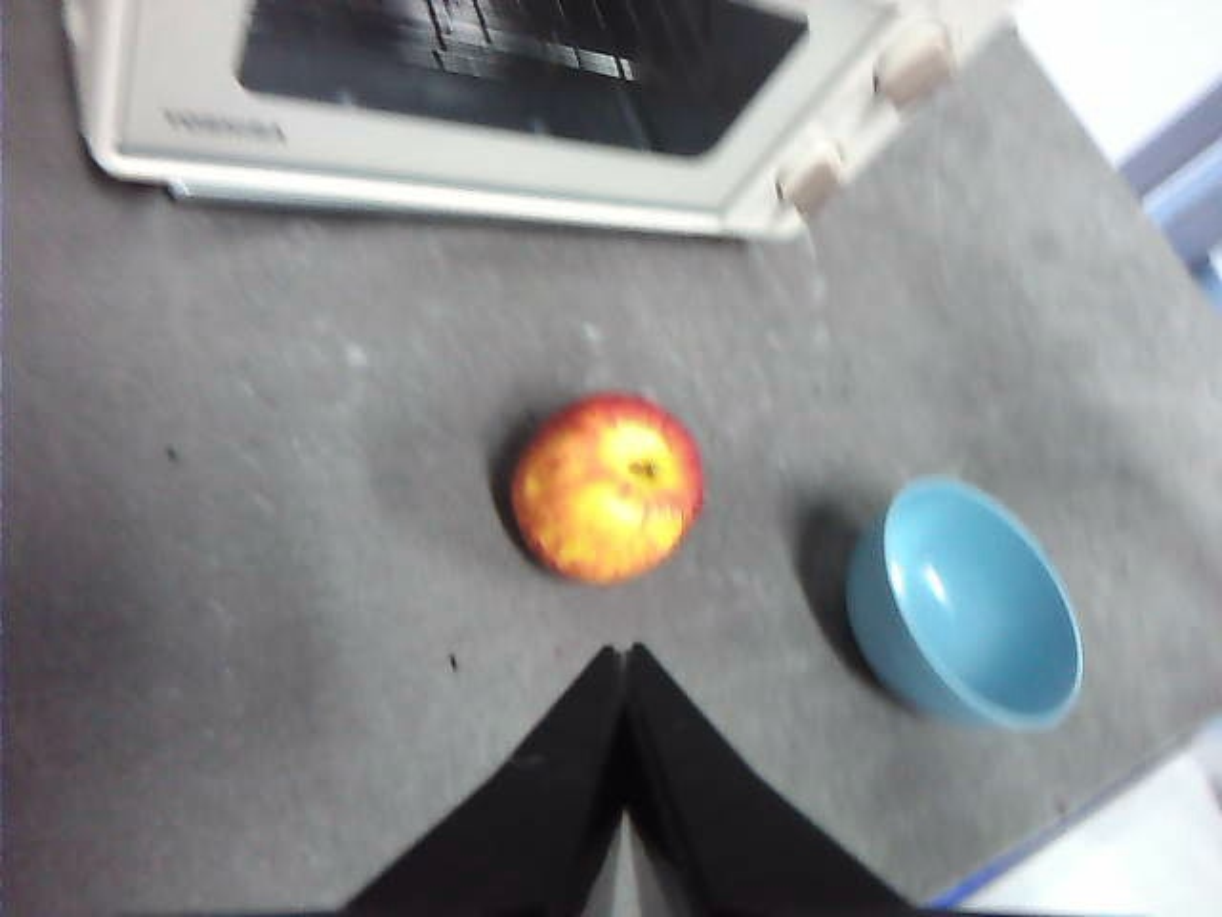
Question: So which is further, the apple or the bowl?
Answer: the bowl

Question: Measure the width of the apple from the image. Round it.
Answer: 7 centimeters

